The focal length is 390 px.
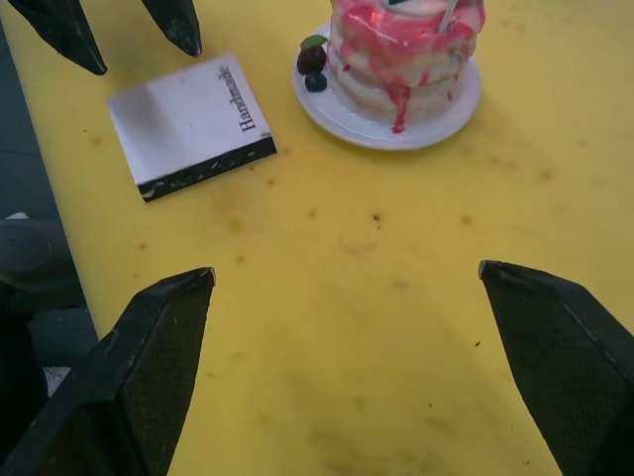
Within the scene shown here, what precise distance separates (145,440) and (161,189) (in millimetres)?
182

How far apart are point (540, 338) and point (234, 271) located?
15.7 centimetres

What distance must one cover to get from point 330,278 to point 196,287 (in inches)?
4.69

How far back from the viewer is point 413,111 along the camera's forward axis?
0.226 metres

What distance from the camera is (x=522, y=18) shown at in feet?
0.952

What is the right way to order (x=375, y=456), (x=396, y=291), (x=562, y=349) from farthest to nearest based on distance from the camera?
(x=396, y=291) > (x=375, y=456) > (x=562, y=349)

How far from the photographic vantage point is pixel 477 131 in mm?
246

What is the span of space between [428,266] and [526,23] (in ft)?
0.718

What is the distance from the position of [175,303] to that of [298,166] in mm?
169

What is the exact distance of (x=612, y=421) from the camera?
0.060 meters

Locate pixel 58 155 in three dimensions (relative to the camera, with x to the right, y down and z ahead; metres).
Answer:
(-0.158, -0.050, 0.236)

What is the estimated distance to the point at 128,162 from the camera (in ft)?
0.732

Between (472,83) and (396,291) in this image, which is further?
(472,83)

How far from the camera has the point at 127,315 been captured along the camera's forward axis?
71 millimetres

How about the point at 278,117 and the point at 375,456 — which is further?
the point at 278,117

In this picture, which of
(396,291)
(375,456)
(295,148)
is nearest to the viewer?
(375,456)

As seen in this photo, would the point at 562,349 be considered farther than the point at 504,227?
No

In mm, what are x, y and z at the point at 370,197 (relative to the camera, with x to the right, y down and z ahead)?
(33, -23, 226)

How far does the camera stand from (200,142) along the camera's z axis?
230mm

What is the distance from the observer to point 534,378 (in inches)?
3.13

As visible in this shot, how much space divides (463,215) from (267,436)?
0.154 m

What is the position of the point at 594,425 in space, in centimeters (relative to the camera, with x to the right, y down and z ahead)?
(4.7, 3.1, 6.3)

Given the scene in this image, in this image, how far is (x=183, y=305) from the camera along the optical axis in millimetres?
82
